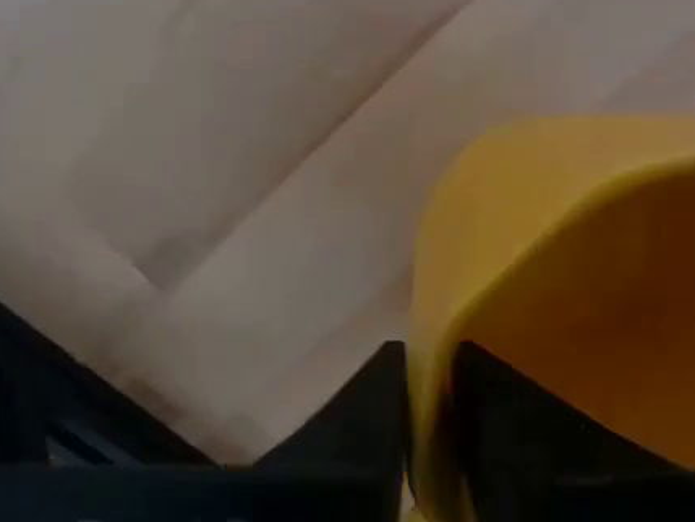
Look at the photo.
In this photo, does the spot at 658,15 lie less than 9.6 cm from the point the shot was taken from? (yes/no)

no

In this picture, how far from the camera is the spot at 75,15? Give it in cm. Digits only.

15.3

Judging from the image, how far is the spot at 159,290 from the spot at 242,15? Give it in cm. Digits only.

9.3

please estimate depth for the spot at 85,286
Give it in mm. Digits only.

186

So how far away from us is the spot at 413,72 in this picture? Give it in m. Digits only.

0.154

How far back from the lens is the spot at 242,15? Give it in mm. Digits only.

151

